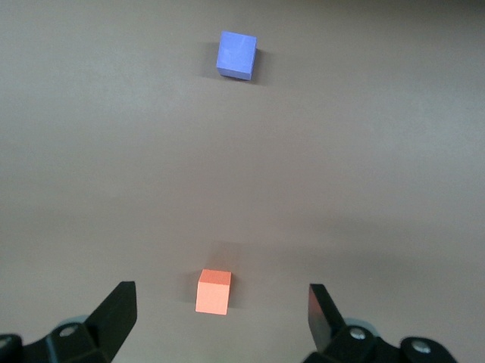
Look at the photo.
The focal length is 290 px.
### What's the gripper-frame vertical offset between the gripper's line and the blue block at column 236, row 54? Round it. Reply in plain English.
Approximately 24 cm up.

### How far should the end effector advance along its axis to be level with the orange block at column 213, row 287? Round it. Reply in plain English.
38 cm in the pointing direction.

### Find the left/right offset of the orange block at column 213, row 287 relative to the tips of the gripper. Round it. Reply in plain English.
About 5 cm left.

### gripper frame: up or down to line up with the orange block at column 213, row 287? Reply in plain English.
The gripper should go down.

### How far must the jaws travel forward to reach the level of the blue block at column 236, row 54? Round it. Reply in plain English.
36 cm or so.

